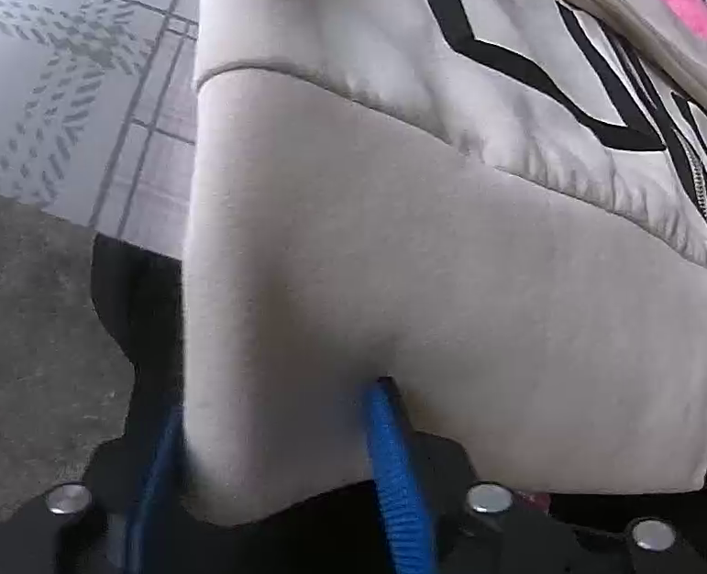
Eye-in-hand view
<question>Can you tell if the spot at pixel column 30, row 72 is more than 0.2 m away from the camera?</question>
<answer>no</answer>
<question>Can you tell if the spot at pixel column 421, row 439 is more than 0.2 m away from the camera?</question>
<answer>no</answer>
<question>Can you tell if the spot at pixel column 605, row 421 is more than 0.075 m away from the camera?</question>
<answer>yes</answer>
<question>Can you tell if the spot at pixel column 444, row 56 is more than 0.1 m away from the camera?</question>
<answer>yes</answer>
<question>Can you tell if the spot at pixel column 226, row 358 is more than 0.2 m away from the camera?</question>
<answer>no</answer>
